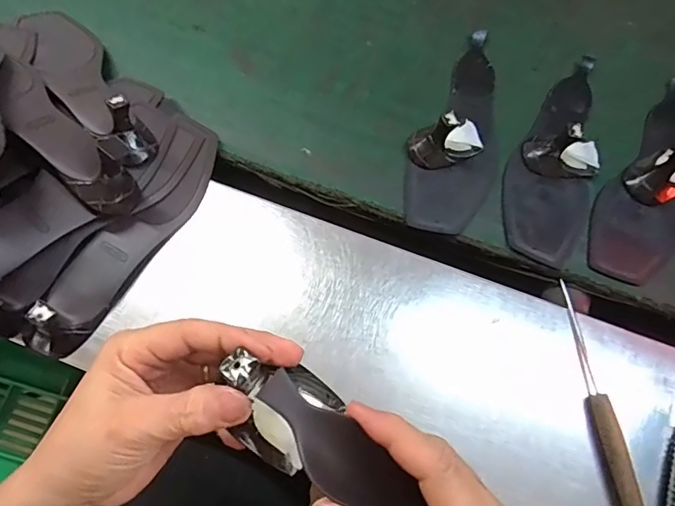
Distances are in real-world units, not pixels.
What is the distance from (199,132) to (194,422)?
0.344m

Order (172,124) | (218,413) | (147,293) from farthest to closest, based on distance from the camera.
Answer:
(172,124), (147,293), (218,413)

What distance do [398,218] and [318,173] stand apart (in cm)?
9.3

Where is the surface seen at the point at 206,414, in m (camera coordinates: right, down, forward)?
(-0.060, 0.074, 0.225)

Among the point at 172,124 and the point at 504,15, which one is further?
the point at 504,15

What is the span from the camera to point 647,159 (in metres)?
0.517

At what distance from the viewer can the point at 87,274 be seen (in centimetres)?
40.8

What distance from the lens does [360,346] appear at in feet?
1.347

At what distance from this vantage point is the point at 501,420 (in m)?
0.391

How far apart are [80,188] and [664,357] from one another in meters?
0.516

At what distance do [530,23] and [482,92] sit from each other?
5.15 inches

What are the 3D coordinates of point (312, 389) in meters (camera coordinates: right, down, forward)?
(-0.013, 0.073, 0.261)

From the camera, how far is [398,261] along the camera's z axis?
0.443 metres

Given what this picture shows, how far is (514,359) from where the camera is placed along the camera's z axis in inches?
16.18

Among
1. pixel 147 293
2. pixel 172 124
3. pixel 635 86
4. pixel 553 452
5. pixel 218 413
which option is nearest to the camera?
pixel 218 413

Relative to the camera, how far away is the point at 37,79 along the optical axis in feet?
1.472

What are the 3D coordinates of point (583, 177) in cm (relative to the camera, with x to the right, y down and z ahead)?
(25.3, -7.8, 50.1)

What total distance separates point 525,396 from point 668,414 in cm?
12.1

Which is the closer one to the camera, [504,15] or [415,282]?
[415,282]

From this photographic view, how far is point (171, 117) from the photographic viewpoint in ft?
1.615

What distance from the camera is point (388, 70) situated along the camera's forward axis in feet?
1.810

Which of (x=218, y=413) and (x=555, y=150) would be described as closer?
(x=218, y=413)

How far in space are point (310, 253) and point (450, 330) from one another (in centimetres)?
14.1
